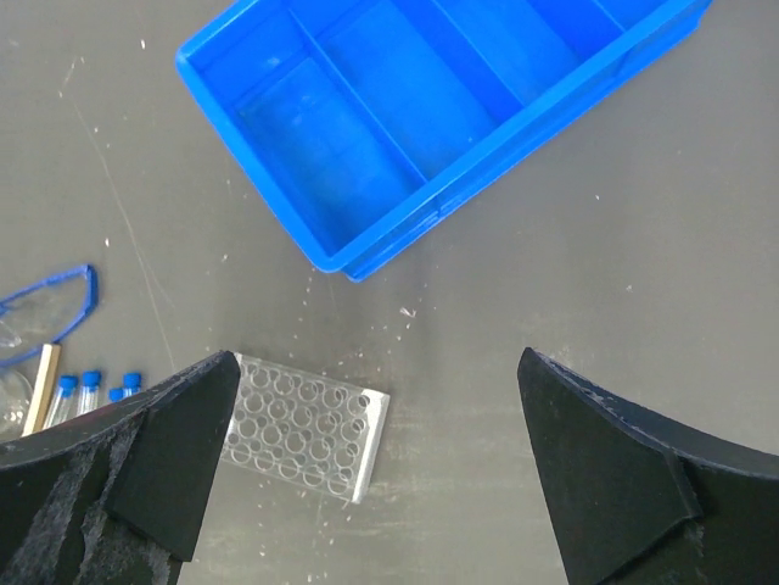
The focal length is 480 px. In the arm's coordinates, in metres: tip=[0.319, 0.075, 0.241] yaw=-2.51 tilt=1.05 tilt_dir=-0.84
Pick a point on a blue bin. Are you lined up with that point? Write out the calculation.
Blue bin: pixel (369, 115)
Where the gripper would land, going straight down: (427, 370)
Offset right in the image ≈ -0.036 m
Offset up in the image ≈ 0.178 m
Image right, in the arm's axes = (cos(yaw), sin(yaw)) = (cos(-2.51), sin(-2.51)) = (-0.807, -0.590)
Image up, in the arm's axes = (-sin(yaw), cos(yaw)) = (0.590, -0.807)
Move = offset right * image right + offset up * image up = -0.036 * (-0.807, -0.590) + 0.178 * (0.590, -0.807) = (0.134, -0.122) m
Goal = tip + move = (0.319, 0.075) + (0.134, -0.122) = (0.453, -0.047) m
Distance to move = sqrt(0.134^2 + (-0.122)^2) = 0.181 m
Lined up (within 0.02 m)? 0.181 >= 0.02, so no
